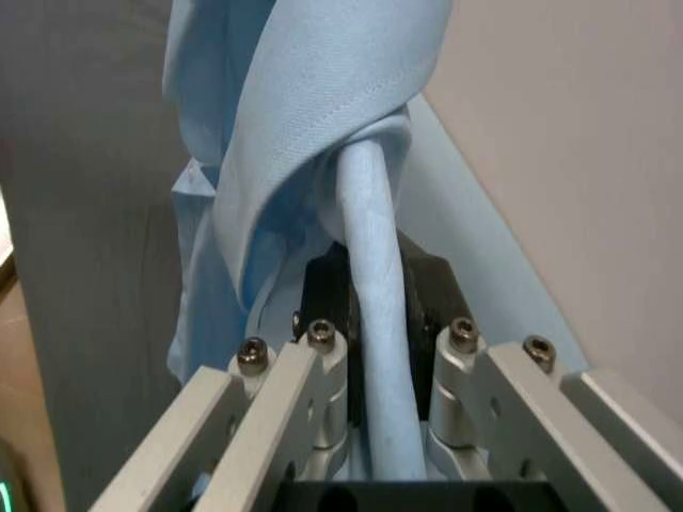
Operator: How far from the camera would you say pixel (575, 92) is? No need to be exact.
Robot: 60 cm
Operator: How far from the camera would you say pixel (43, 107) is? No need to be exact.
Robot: 73 cm
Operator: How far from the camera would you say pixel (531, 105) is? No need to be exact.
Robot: 65 cm
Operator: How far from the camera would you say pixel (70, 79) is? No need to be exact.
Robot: 79 cm
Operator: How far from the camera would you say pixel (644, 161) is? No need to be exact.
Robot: 55 cm
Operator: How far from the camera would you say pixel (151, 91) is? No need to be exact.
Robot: 89 cm
